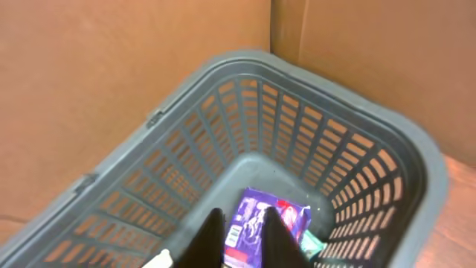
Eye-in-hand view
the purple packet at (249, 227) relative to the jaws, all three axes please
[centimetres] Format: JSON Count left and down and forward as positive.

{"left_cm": -1.7, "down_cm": 24.3, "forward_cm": 22.3}

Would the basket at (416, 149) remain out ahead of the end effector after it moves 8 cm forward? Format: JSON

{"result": true}

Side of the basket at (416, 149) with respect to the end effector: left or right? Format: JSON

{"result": "right"}

